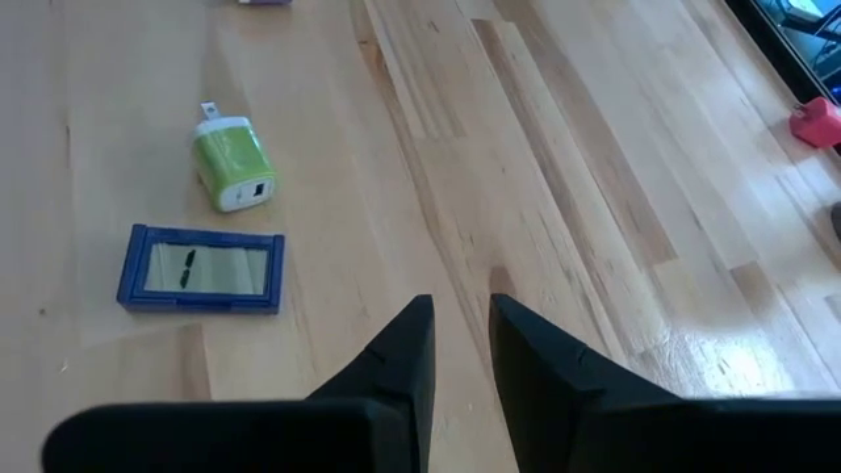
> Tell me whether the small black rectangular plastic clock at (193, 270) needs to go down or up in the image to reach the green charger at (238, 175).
up
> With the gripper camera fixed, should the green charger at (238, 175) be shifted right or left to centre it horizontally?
right
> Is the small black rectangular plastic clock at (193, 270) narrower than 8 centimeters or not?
Yes.
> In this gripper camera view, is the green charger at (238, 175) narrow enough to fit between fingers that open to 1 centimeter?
No.
